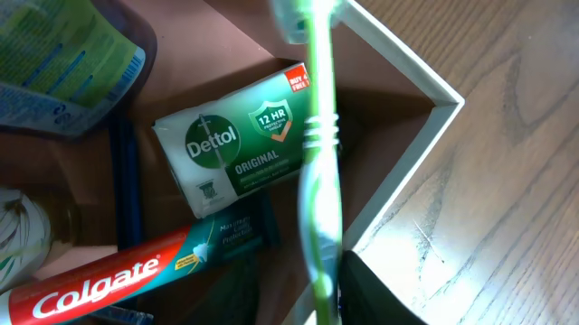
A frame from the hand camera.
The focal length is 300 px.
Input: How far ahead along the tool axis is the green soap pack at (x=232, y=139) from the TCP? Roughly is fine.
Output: That'd be 7 cm.
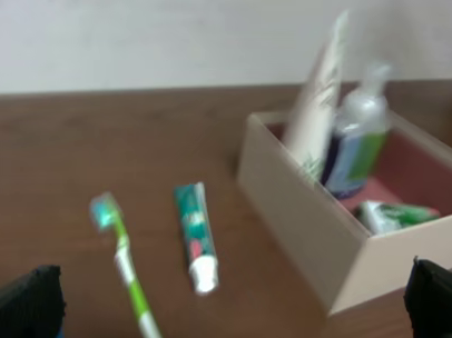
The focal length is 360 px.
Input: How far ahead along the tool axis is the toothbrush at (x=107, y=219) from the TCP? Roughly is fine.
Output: That'd be 22 cm.
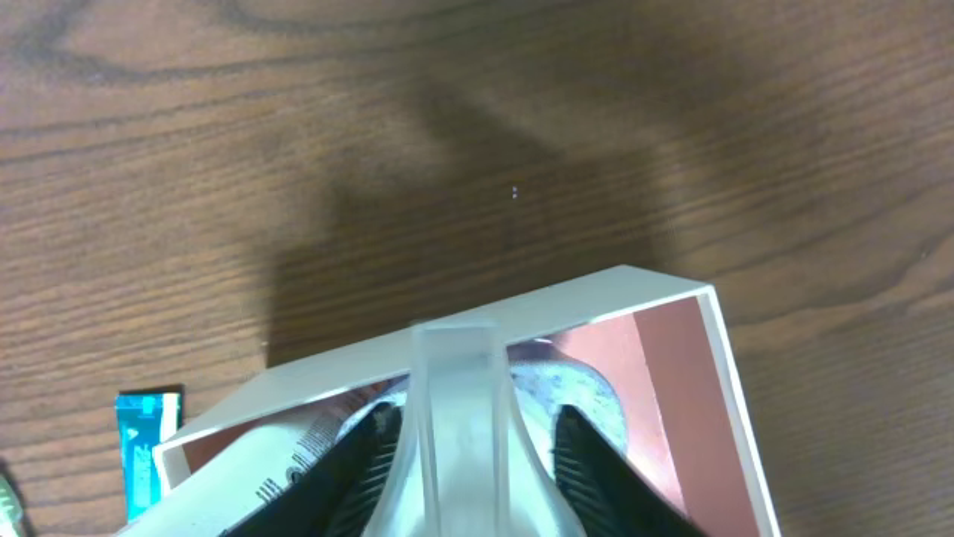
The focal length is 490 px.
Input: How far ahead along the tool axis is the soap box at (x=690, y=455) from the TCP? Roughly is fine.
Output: That'd be 9 cm.
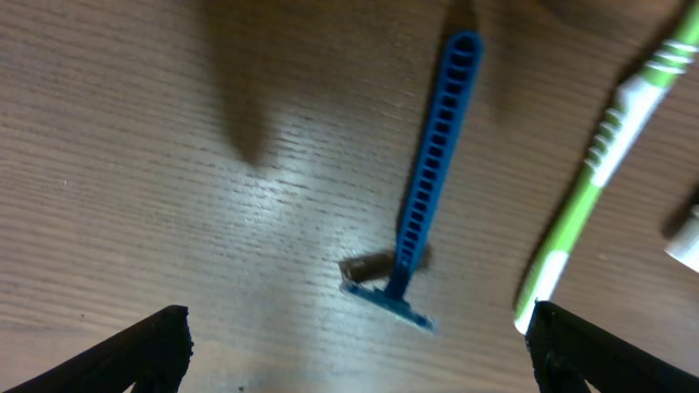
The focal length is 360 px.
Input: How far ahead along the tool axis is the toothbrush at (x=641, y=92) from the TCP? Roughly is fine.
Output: That'd be 5 cm.
